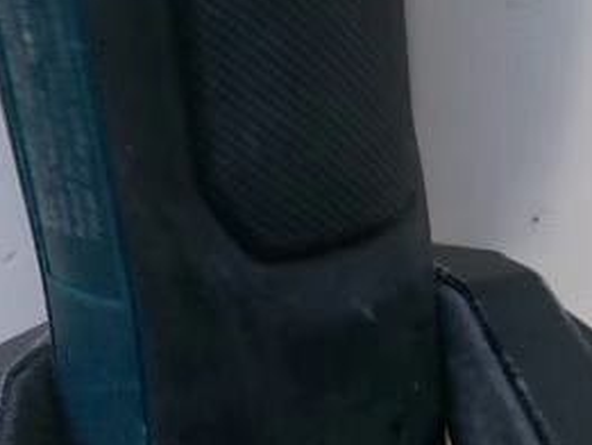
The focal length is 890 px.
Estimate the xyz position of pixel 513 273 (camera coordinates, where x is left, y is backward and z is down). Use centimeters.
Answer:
(-1.9, -8.4, 0.5)

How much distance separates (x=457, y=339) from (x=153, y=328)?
1.06 inches

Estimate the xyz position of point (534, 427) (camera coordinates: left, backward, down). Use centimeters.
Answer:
(-1.7, -6.6, 1.5)

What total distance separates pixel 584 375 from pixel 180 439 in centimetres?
3.2

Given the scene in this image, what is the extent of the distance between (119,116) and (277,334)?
2.1 centimetres

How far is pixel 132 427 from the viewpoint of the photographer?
2.88 inches

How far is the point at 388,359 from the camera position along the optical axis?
2.96 inches

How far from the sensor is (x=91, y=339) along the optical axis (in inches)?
2.85

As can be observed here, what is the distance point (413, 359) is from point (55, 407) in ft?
0.108

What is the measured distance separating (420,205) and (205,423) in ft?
0.085

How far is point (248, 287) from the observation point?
0.069 meters

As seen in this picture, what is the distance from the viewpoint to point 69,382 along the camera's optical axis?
0.249 ft

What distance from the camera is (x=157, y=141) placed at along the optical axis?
0.216 feet

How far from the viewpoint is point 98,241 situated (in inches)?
2.72

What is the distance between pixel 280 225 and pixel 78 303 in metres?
0.018

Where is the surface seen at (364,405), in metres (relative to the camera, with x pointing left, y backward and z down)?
(-0.005, -0.075, 0.015)

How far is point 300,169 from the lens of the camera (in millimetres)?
69

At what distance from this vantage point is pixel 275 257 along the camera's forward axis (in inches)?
2.72
